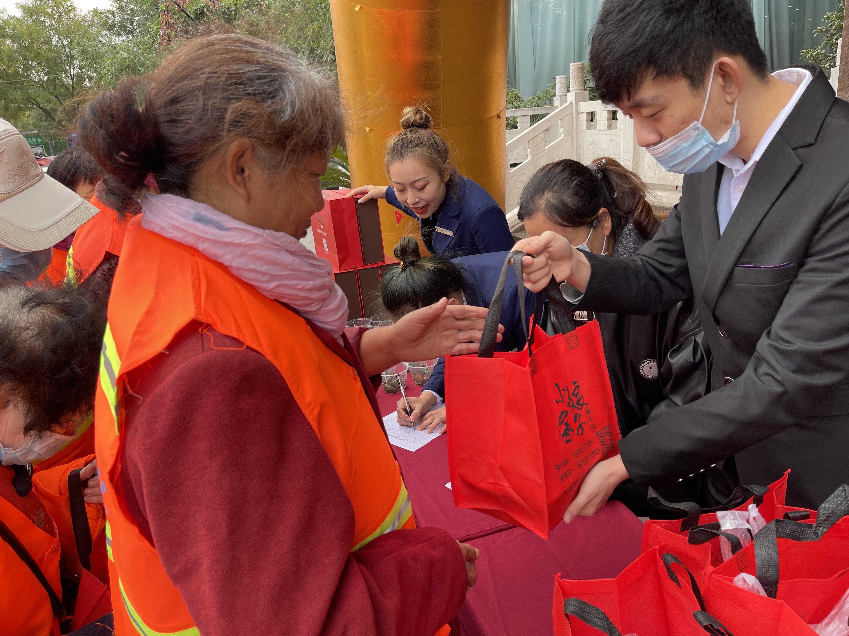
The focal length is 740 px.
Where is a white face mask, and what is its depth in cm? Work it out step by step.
Location: (695, 143)
Edges: (663, 168), (736, 113)
Apparent span = √((736 - 663)² + (168 - 113)²) = 91 px
True span ≈ 14.9 cm
Depth = focal length × true span / apparent span = 740 × 14.9 / 91 = 121.2 cm
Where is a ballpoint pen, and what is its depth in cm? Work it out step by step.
Location: (405, 400)
Edges: (396, 373), (414, 430)
Apparent span = √((414 - 396)² + (430 - 373)²) = 60 px
True span ≈ 13.7 cm
Depth = focal length × true span / apparent span = 740 × 13.7 / 60 = 169.0 cm
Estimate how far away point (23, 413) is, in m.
1.235
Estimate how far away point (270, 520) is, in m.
0.747
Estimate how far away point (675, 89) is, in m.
1.138
